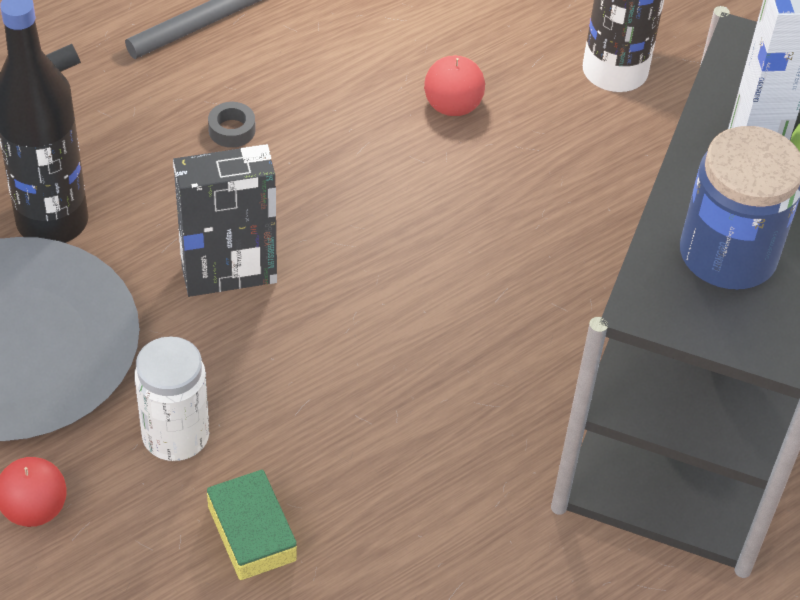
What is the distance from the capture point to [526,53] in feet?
6.81

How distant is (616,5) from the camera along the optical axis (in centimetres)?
194.6

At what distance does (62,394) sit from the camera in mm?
1742

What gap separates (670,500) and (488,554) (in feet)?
0.60

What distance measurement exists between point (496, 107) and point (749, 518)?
1.907 ft

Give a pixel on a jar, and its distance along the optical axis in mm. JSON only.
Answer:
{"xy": [741, 207], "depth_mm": 1421}

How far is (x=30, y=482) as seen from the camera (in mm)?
1621

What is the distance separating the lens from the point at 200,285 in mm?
1822

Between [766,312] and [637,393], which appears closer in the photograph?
[766,312]

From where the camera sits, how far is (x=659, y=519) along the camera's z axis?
1679mm

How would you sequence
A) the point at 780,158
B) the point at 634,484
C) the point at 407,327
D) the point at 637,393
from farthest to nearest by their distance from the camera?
the point at 407,327
the point at 634,484
the point at 637,393
the point at 780,158

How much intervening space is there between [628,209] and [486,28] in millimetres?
310

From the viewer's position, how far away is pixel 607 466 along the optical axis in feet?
5.62

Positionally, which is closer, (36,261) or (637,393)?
(637,393)

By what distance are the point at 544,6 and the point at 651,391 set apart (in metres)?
0.68

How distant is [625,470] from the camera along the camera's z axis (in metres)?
1.71

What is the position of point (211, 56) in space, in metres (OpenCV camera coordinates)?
(-0.215, -0.278, 2.049)

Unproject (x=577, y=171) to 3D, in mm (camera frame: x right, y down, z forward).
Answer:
(194, -141, 1964)
